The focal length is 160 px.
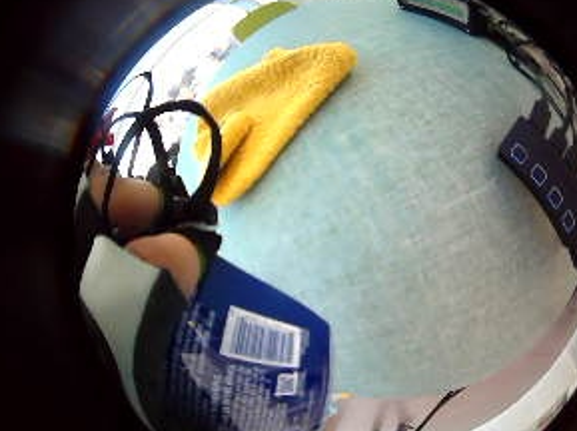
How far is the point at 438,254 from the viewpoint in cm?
6.8

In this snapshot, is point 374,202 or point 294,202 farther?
point 294,202

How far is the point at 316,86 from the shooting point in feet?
0.353

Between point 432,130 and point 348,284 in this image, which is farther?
point 348,284

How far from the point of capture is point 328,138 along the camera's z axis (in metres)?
0.121

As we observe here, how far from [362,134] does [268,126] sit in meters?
0.090

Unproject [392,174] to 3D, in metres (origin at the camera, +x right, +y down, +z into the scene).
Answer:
(0.065, -0.028, 0.089)

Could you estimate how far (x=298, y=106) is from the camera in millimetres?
121

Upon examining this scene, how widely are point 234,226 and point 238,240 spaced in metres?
0.019

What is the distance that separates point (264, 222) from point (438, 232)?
0.152 m

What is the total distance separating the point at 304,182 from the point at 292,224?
0.038 m

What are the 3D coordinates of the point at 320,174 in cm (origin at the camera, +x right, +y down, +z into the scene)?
(2.4, -3.3, 12.6)

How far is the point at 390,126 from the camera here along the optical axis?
88 mm

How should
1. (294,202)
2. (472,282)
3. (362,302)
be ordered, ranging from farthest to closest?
(294,202) > (362,302) > (472,282)

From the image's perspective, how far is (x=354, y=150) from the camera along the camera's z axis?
0.107 meters

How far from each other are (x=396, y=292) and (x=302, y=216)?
0.094 metres

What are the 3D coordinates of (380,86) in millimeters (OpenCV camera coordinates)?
(63, -107, 90)

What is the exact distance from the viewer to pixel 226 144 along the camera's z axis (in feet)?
0.530

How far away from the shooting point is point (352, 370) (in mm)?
105

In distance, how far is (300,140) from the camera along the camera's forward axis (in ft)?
0.456

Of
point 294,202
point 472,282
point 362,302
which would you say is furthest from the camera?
point 294,202

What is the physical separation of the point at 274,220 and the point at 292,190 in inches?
1.37

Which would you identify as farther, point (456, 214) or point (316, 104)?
point (316, 104)
